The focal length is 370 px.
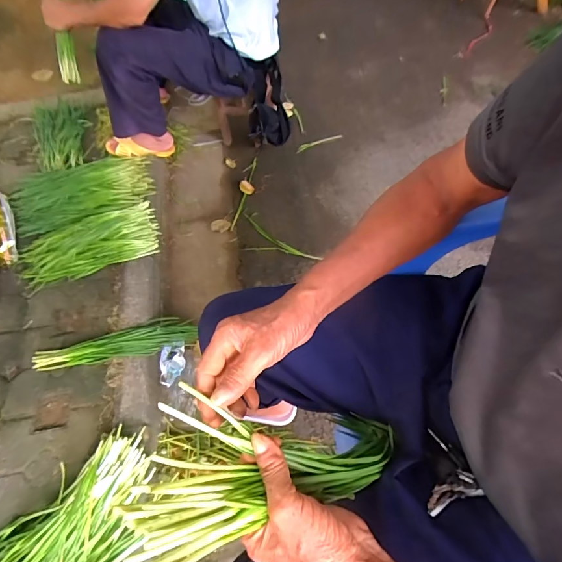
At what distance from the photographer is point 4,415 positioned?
910mm

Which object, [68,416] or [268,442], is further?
[68,416]

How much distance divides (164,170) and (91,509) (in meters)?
1.07

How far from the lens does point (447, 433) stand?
40.8 centimetres

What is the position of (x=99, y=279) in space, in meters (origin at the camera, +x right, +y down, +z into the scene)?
(-0.526, -0.007, 1.087)

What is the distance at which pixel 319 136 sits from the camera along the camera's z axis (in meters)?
1.54

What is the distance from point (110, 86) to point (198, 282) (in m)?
0.61

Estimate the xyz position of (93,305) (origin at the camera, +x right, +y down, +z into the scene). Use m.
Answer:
(-0.524, 0.067, 1.052)

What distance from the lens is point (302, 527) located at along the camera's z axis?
282 millimetres

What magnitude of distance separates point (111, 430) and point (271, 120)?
1.03 m

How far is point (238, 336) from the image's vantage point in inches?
14.04

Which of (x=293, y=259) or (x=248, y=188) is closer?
(x=293, y=259)

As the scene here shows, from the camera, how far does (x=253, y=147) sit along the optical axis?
4.678 ft

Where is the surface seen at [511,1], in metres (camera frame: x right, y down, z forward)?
(1.278, -1.545, 1.952)

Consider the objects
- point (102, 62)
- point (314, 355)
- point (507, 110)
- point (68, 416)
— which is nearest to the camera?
point (507, 110)

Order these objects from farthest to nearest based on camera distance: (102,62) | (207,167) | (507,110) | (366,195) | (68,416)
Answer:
(207,167) > (366,195) > (102,62) > (68,416) > (507,110)

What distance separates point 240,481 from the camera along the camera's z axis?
1.040ft

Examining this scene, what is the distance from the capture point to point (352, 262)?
396 millimetres

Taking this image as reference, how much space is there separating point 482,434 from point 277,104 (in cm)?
117.2

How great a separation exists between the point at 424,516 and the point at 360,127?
1.49 meters

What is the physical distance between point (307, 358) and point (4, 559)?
30.01 inches

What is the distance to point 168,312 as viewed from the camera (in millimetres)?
1145
